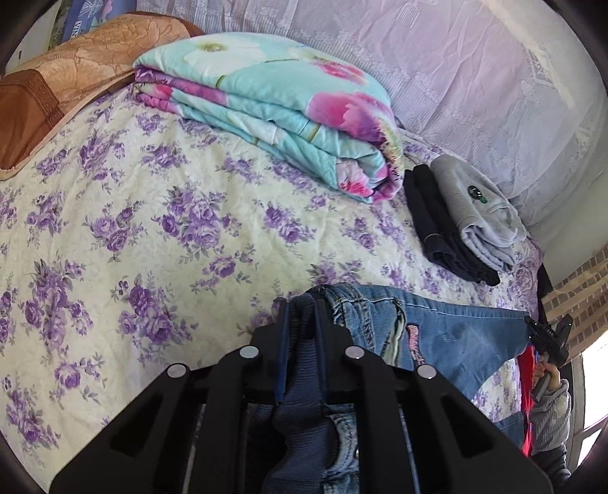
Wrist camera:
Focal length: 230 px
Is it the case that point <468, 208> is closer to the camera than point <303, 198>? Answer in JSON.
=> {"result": false}
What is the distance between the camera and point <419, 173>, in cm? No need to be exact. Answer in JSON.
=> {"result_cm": 46}
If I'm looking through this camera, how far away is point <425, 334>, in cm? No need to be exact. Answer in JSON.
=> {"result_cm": 23}
